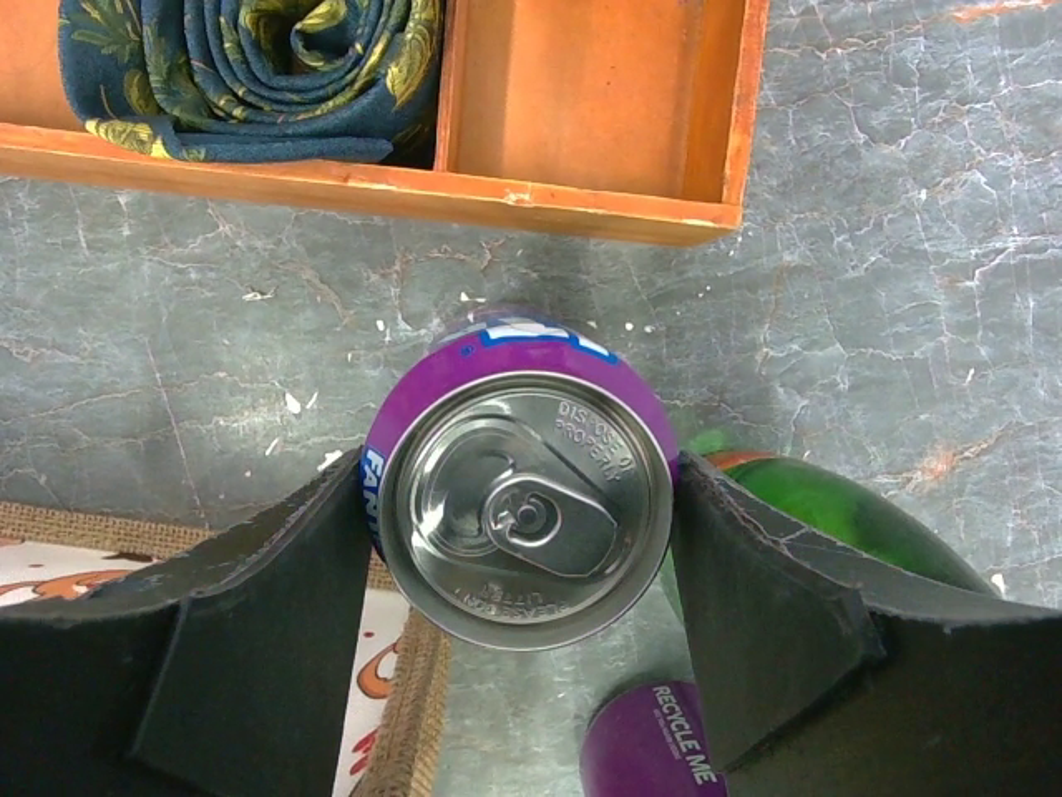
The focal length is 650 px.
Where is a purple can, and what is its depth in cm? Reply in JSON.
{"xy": [521, 455], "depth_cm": 12.1}
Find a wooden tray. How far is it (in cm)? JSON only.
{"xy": [594, 117], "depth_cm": 22.4}
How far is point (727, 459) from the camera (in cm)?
21.8
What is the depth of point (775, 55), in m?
0.23
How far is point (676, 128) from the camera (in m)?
0.23
